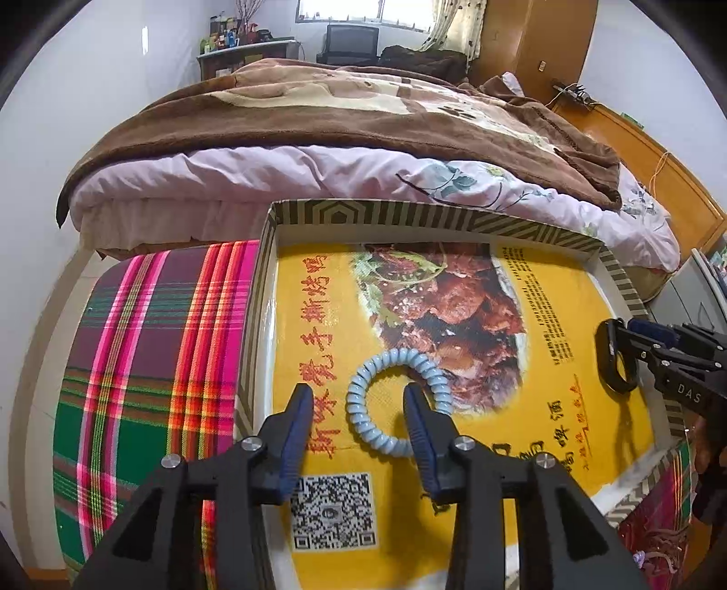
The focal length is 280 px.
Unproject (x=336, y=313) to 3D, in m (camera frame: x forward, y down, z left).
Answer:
(0.162, -0.002, 0.014)

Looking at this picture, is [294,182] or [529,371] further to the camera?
[294,182]

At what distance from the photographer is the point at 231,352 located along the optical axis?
0.475ft

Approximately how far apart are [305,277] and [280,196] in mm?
287

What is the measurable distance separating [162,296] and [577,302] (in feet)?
1.094

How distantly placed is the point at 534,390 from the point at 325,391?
0.125 m

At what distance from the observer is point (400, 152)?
1.390 feet

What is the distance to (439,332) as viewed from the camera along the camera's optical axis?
16.0 centimetres

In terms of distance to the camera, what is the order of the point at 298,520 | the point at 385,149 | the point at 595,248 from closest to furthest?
the point at 298,520 < the point at 595,248 < the point at 385,149

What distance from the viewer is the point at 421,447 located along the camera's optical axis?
8.6 cm

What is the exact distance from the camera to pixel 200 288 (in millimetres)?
166

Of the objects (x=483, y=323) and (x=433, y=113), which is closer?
(x=483, y=323)

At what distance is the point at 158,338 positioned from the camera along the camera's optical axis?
14.2 cm

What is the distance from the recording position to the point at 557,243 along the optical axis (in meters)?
0.214

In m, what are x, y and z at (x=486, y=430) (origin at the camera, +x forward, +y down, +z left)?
(0.129, 0.060, -0.067)

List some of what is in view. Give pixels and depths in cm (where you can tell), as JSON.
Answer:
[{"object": "yellow printed sheet", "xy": [545, 408], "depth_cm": 13.8}, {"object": "pale blue coil bracelet", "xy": [390, 363]}, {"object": "brown blanket", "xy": [341, 104], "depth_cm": 55.7}, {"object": "plaid cloth", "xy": [150, 363], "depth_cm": 13.2}]

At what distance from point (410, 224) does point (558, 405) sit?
0.531ft

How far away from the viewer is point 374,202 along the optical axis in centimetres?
17.7
